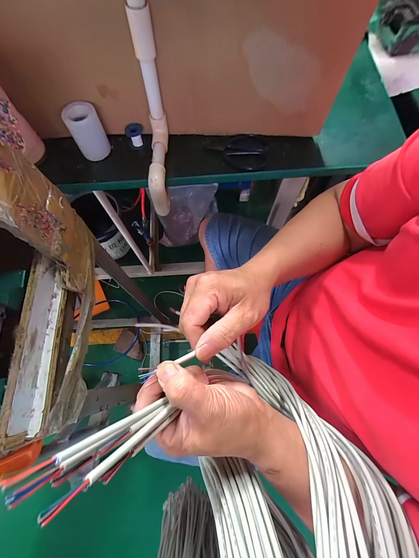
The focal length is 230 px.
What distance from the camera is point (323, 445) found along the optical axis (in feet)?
0.662

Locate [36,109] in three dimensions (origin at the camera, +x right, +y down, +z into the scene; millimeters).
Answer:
(-274, -258, 400)

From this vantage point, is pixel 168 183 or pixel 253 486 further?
pixel 168 183

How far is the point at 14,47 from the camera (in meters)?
0.338

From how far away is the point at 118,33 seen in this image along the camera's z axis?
1.113ft

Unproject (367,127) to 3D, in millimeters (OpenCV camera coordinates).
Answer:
(280, -258, 450)

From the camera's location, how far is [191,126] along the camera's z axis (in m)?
0.430

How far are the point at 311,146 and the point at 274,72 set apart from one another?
0.427 feet

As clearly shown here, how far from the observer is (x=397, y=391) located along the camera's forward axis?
0.196 metres

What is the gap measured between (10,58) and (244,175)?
1.157 feet

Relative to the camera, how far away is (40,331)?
26.8 centimetres

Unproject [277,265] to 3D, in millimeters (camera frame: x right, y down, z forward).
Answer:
(78, -10, 265)

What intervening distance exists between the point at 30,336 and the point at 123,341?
28.50 inches

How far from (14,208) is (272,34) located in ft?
1.173

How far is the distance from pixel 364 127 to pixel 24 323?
610 mm

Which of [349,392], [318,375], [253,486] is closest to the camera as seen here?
[253,486]

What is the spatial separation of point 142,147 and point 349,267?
0.394m

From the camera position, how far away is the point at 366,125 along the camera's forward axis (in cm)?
45.1

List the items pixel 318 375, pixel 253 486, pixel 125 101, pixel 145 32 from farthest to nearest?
pixel 125 101 → pixel 145 32 → pixel 318 375 → pixel 253 486

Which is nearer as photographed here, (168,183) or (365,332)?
(365,332)

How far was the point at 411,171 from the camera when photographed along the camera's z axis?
24.0cm

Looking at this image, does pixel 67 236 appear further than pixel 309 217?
No

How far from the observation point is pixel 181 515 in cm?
41.3
